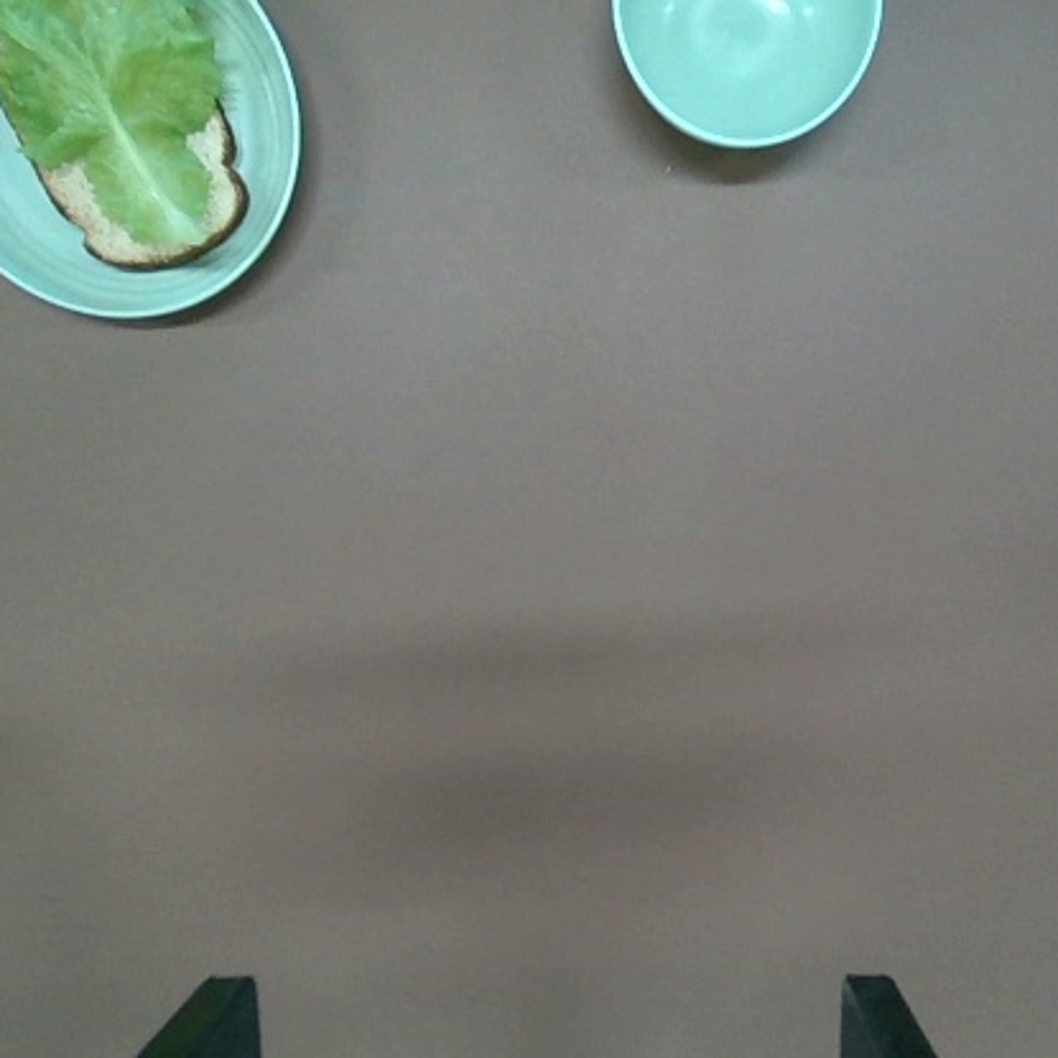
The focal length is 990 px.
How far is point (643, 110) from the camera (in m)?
0.54
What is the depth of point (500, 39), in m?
0.53
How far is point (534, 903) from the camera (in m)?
0.64
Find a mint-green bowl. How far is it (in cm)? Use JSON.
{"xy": [745, 75], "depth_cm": 52.8}
